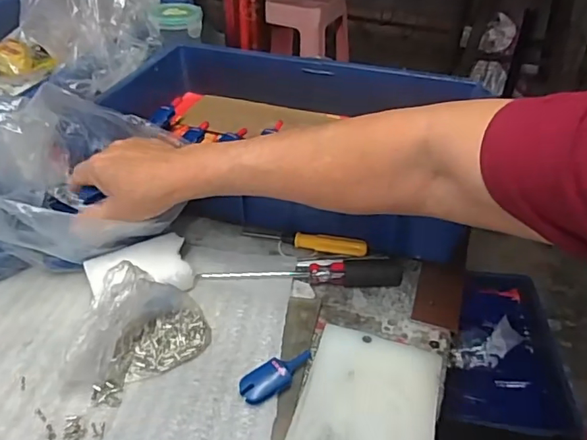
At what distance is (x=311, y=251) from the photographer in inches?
19.31

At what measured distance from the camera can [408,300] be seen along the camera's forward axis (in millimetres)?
444

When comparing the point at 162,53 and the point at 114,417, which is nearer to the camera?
the point at 114,417

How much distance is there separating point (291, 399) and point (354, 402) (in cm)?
4.5

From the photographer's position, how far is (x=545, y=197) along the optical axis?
0.865 feet

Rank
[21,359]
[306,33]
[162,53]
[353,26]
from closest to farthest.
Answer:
[21,359], [162,53], [306,33], [353,26]

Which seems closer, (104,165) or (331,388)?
(331,388)

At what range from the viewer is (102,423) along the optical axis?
1.138 feet

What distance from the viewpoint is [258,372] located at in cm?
36.7

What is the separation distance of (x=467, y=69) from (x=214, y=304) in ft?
7.642

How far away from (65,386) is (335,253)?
25.1 centimetres

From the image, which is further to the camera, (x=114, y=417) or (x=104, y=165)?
(x=104, y=165)

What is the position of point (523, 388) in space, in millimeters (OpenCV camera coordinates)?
(503, 369, 1109)

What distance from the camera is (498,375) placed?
113.2cm

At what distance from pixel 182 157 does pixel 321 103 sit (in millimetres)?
346

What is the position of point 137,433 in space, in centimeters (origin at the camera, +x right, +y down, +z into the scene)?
(-10.5, 14.3, 34.0)

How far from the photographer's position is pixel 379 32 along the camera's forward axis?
246.3cm

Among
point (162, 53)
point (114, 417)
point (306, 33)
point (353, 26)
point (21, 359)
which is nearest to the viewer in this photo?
point (114, 417)

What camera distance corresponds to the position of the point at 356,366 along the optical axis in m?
0.383

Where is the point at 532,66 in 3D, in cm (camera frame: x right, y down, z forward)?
(116.7, -74.7, 247.6)

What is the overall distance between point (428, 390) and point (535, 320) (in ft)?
3.519

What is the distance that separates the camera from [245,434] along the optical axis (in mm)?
341

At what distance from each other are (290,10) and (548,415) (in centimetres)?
154.6
